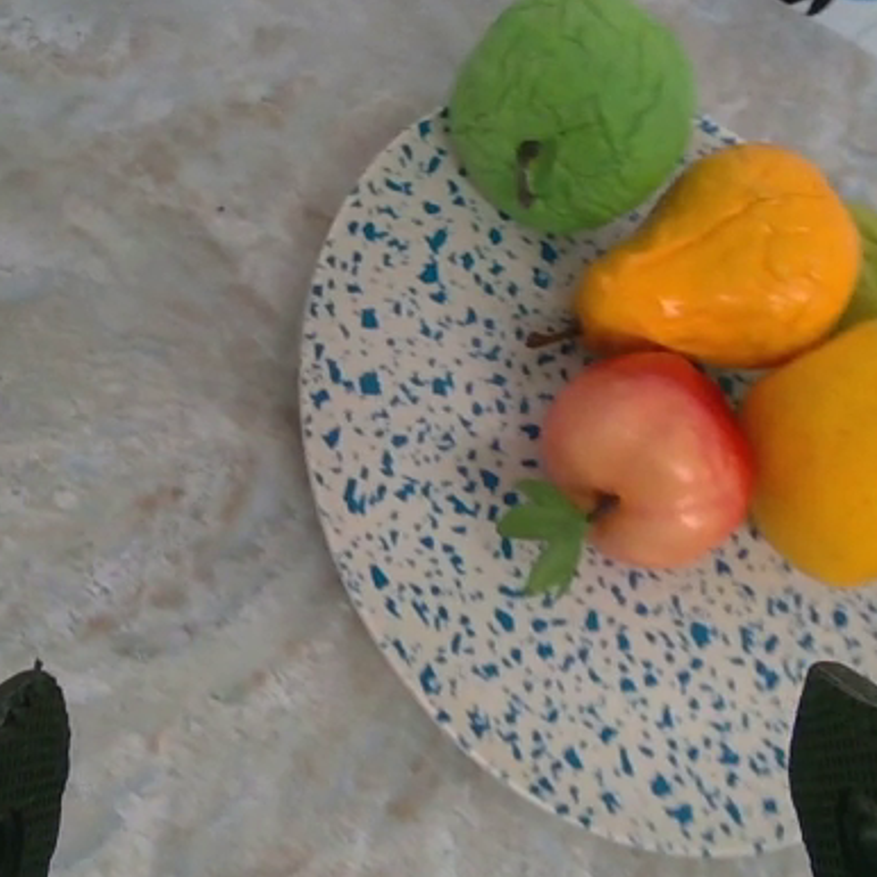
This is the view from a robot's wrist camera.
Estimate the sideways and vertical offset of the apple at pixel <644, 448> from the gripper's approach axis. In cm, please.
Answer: Shift 5.5 centimetres to the right and 4.0 centimetres down.
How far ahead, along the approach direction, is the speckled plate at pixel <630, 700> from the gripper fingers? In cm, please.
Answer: 11.8 centimetres more.
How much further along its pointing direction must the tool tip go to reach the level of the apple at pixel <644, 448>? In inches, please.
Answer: 5.0 inches ahead.
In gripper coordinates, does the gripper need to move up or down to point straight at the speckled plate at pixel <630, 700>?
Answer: Go down.
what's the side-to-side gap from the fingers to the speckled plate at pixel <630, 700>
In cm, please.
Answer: It's 5.9 centimetres to the right.
